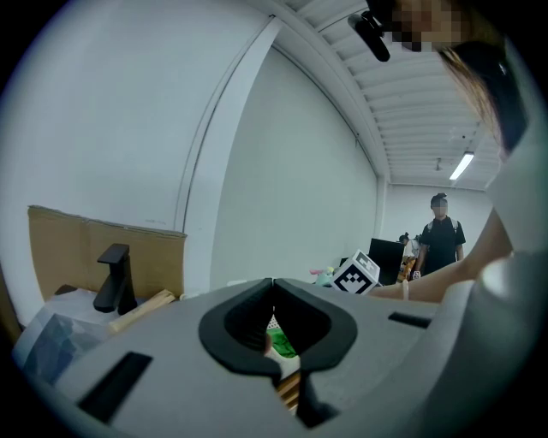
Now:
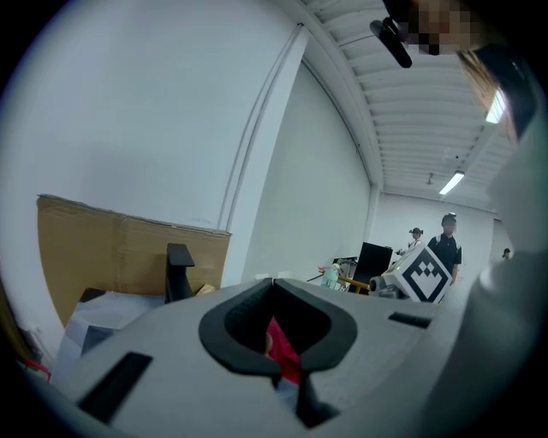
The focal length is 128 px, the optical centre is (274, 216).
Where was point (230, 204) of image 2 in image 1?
[184, 203]
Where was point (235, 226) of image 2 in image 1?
[191, 226]
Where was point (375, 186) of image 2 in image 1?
[382, 178]
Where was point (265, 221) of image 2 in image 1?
[246, 221]
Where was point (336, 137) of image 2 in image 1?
[329, 127]
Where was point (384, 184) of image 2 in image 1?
[390, 175]
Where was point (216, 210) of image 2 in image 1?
[170, 210]
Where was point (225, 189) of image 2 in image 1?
[179, 187]
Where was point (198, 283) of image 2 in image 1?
[156, 286]
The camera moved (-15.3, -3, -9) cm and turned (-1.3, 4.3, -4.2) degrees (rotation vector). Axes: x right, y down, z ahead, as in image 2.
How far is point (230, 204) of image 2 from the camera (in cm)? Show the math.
Same point in image 1: (184, 203)
Lens distortion: too large to triangulate
Depth by eye ≈ 41.8 cm
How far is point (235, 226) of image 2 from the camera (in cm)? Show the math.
Same point in image 1: (191, 226)
Lens distortion: too large to triangulate
Depth by eye ≈ 42.7 cm
